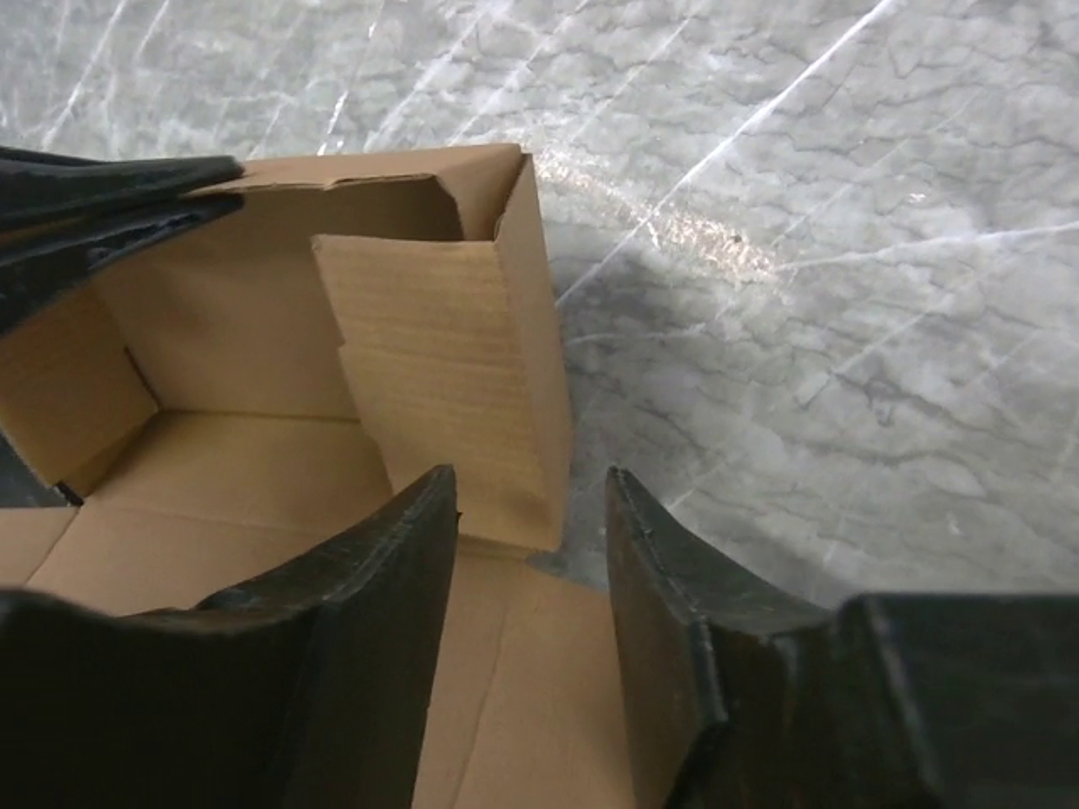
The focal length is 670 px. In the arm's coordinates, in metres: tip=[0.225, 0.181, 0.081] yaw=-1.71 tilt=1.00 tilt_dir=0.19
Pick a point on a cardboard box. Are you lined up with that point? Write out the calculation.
Cardboard box: at (275, 366)
Spot straight below the gripper: (546, 480)
Error right in the image ≈ -0.116 m
Error up in the image ≈ 0.033 m
Image right, in the arm's axes = (cos(yaw), sin(yaw)) = (cos(-1.71), sin(-1.71)) = (-0.139, -0.990)
Image up, in the arm's axes = (-sin(yaw), cos(yaw)) = (0.990, -0.139)
Move = error right · image right + error up · image up = -0.116 · (-0.139, -0.990) + 0.033 · (0.990, -0.139) = (0.049, 0.110) m
New position = tip + move = (0.225, 0.181) + (0.049, 0.110) = (0.274, 0.291) m
Distance to move = √(0.049² + 0.110²) = 0.120 m
Lined up (within 0.02 m)? 0.120 ≥ 0.02, so no
